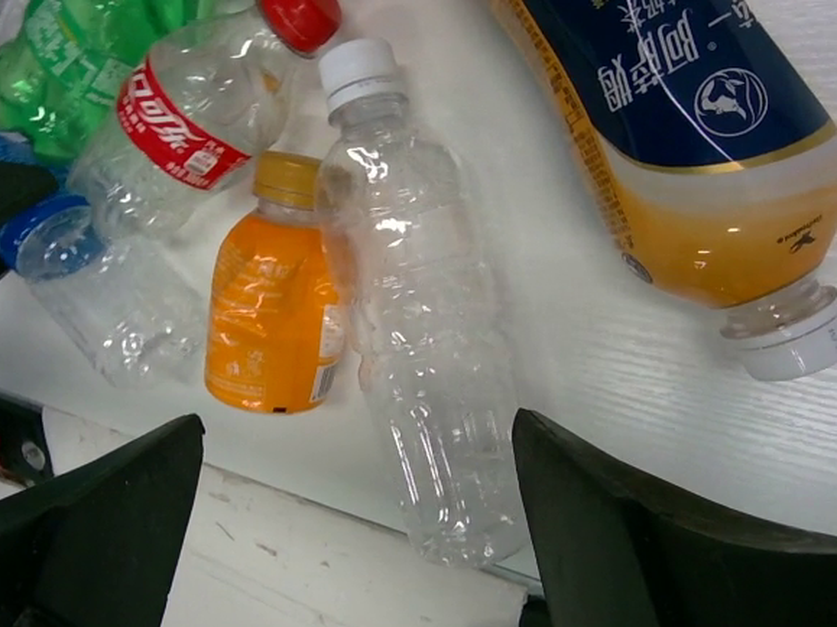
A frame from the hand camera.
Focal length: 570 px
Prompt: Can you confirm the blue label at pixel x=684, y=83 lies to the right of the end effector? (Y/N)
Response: Y

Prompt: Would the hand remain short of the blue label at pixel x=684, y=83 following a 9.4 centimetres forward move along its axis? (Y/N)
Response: N

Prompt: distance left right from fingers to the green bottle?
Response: left by 13.9 centimetres

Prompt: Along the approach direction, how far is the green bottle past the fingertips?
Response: 18.2 centimetres

